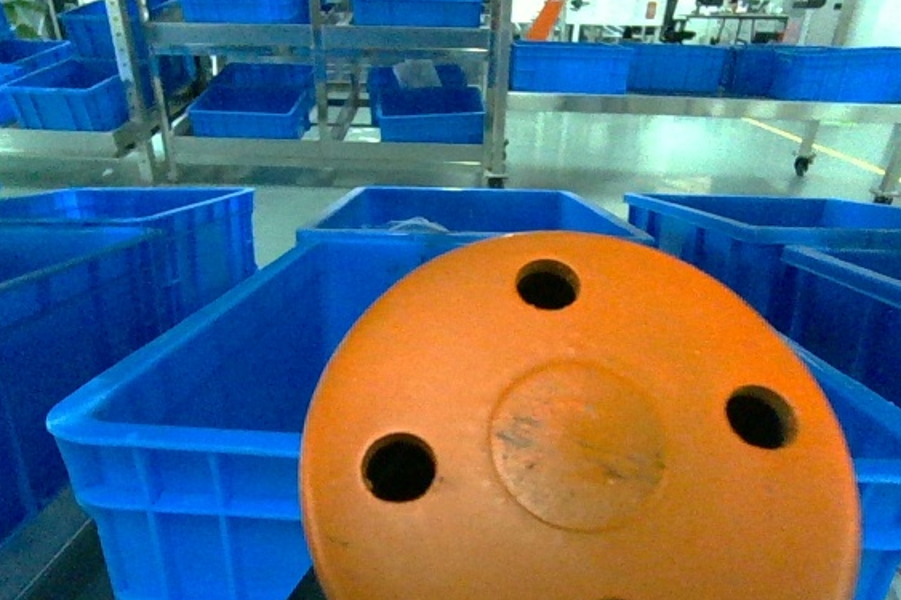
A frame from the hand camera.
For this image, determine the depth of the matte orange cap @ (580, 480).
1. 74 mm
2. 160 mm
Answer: 1. 74 mm
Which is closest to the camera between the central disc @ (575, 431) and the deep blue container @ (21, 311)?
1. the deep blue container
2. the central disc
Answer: 2. the central disc
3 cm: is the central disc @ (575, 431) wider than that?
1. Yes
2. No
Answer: 2. No
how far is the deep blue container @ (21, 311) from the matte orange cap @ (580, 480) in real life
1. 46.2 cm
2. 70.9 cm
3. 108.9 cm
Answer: 1. 46.2 cm
